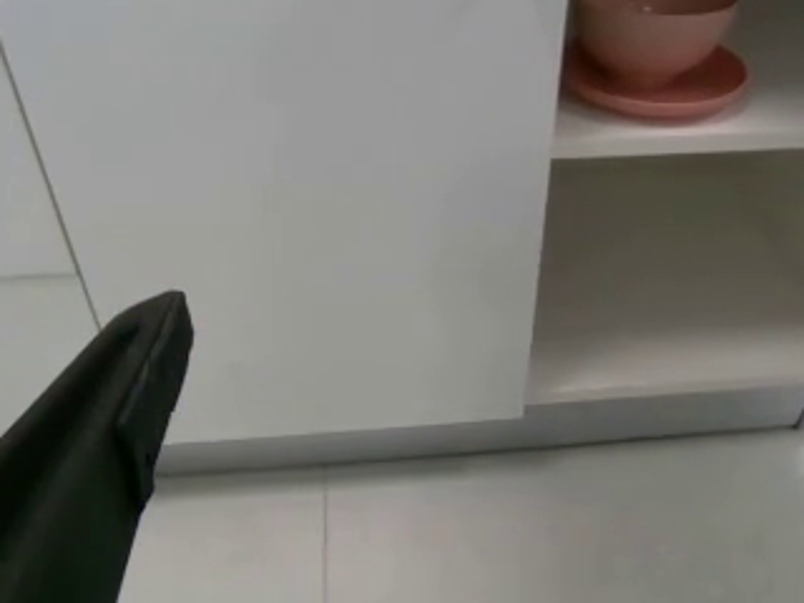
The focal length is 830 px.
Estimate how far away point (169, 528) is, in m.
0.870
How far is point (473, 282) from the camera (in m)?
0.723
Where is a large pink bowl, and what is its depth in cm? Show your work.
Pixel: (644, 18)
Edges: (579, 27), (724, 27)
Apparent size = 724 - 579 = 145 px
Real size: about 12.4 cm
Depth = focal length * real size / apparent size = 830 * 12.4 / 145 = 71.0 cm
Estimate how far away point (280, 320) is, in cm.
73.0
